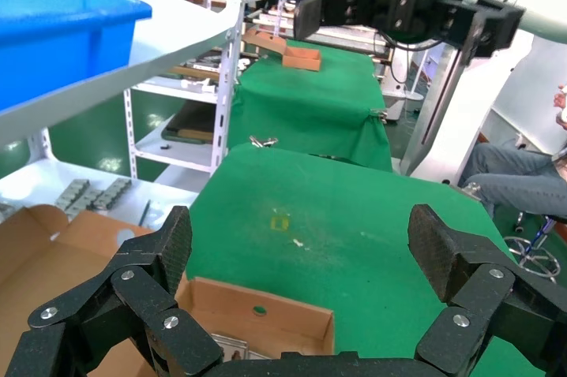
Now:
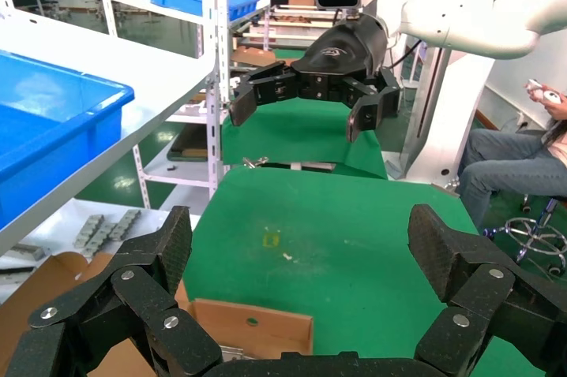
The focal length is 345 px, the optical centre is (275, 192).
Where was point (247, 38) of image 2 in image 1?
[257, 24]
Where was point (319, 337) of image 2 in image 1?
[335, 336]
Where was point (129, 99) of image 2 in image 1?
[146, 15]
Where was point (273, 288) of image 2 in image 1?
[282, 275]
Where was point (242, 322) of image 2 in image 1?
[248, 311]
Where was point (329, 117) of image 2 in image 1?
[340, 109]
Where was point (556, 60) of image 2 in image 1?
[560, 85]
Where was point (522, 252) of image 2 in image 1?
hidden
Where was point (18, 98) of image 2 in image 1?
[1, 1]
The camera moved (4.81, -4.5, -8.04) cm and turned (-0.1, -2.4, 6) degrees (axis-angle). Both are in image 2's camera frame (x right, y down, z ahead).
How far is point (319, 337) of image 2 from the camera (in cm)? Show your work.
Match in image 1: (335, 336)
Lens distortion: small
Without the rotation = (335, 336) rotated by (0.1, 2.4, -6) degrees = (365, 329)
Disparity in x = 365 - 319 = 46 px
Pixels from centre = 365 - 275 = 90 px
Depth = (focal length * move right - pixels from centre * move ahead) / disparity = (345 * 4.81 - 90 * (-8.04)) / 46 = (1659.45 - (-723.6)) / 46 = 2383.05 / 46 = 51.8 cm
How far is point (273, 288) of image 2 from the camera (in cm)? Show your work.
Match in image 1: (282, 275)
Lens distortion: small
Without the rotation = (282, 275) rotated by (0.1, 2.4, -6) degrees = (305, 273)
Disparity in x = 305 - 273 = 32 px
Pixels from centre = 305 - 275 = 30 px
Depth = (focal length * move right - pixels from centre * move ahead) / disparity = (345 * 4.81 - 30 * (-8.04)) / 32 = (1659.45 - (-241.2)) / 32 = 1900.65 / 32 = 59.4 cm
